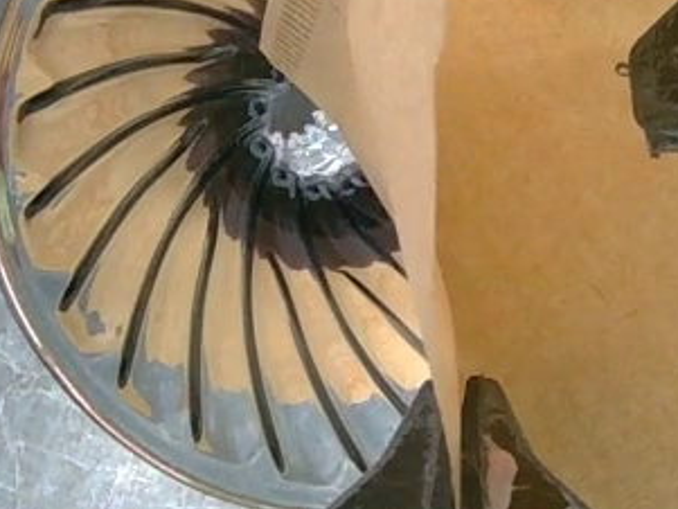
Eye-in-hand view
Judging by eye, point (x=59, y=106) is 28.8 centimetres from the camera.
Point (x=507, y=368) lies at roughly 14.6 centimetres from the camera.
From the lens, point (x=106, y=50) is about 28.7 centimetres away.
Point (x=284, y=393) has a depth from the camera of 30.2 centimetres.
Point (x=106, y=50) and point (x=167, y=124) sit about 2.6 centimetres from each other.
The camera sees point (x=30, y=293) at a depth of 29.0 centimetres.
Point (x=59, y=106) and point (x=507, y=368) are 18.5 centimetres apart.
The distance from the camera to point (x=167, y=124) is 28.9 centimetres.
